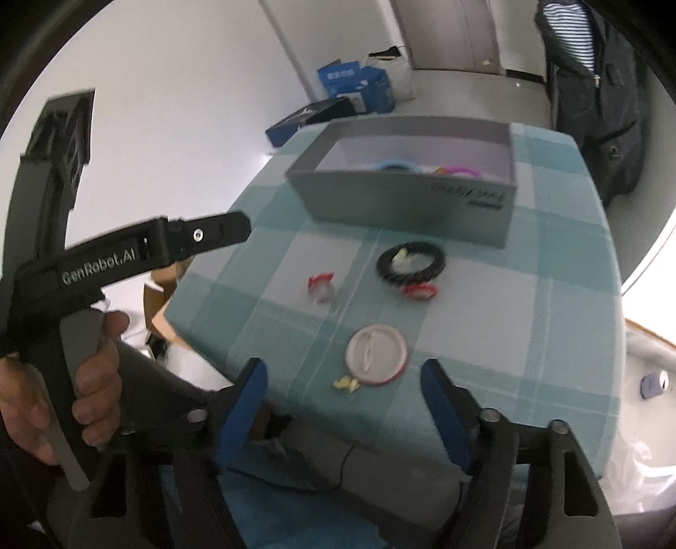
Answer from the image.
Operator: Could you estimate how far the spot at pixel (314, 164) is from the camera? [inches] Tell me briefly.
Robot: 9.2 inches from the camera.
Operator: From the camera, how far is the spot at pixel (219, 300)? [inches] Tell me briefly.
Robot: 9.7 inches from the camera.
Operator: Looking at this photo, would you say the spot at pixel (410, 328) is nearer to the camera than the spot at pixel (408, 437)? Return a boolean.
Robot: False
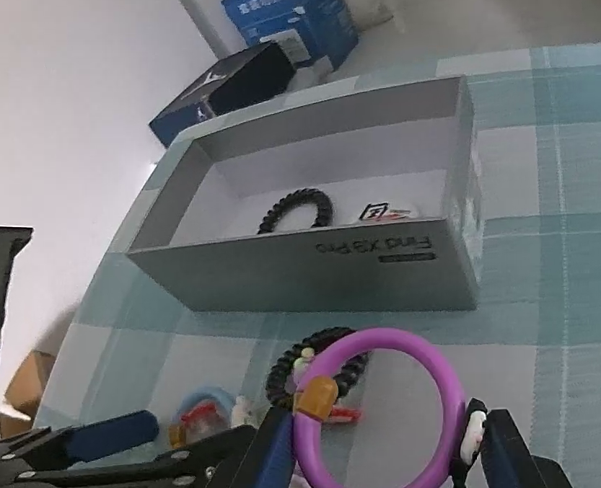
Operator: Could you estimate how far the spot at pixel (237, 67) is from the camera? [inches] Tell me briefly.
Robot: 44.3 inches from the camera.
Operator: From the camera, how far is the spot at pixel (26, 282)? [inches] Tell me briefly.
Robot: 36.2 inches from the camera.
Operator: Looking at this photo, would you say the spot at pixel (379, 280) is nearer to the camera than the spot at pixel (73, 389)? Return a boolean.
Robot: True
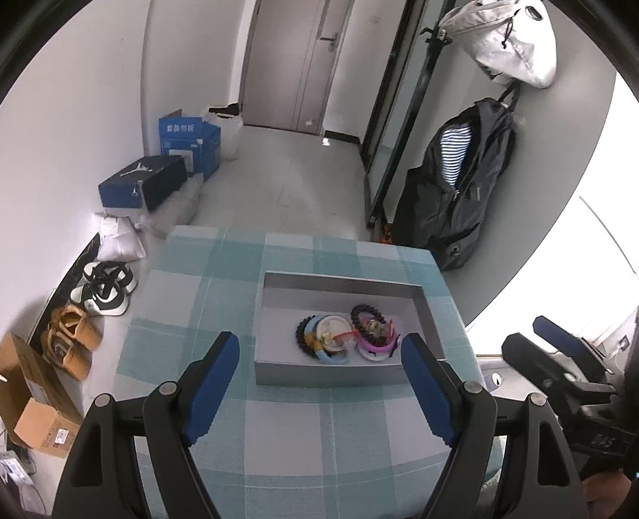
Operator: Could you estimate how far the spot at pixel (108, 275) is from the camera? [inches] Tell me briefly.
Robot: 23.9 inches from the camera.
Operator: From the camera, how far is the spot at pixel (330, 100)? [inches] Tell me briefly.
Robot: 79.4 inches from the camera.
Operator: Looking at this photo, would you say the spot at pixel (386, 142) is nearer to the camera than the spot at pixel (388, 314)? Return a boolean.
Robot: False
